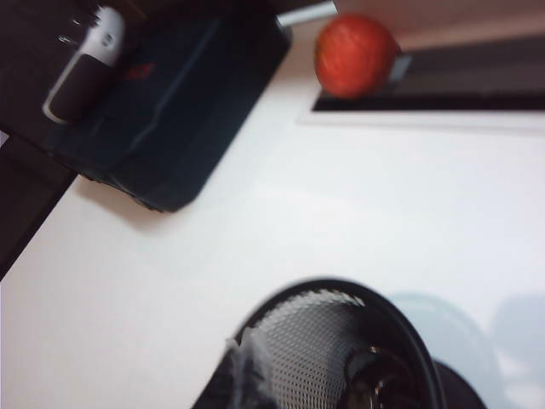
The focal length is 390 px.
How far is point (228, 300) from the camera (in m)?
0.324
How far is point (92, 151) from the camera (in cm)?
45.4
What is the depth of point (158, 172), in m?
0.402
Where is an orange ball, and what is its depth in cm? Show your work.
Pixel: (356, 48)
Edges: (316, 43), (389, 71)
Apparent size = √((389 − 316)² + (71 − 43)²) = 78 px
Real size ≈ 7.1 cm
Depth = focal length × real size ÷ apparent size = 390 × 7.1 ÷ 78 = 35.5 cm
